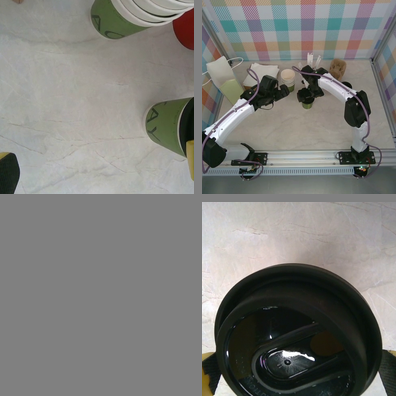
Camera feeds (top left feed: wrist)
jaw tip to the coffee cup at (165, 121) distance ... 18.0 cm
